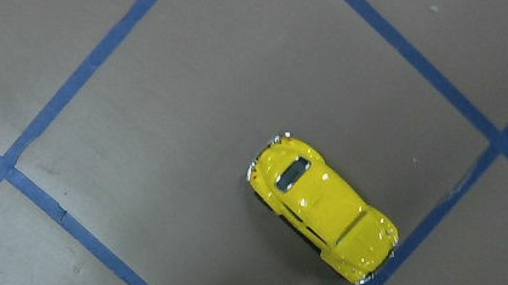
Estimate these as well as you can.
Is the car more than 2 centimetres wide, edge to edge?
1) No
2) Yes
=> 2) Yes
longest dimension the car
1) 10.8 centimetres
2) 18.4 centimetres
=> 1) 10.8 centimetres
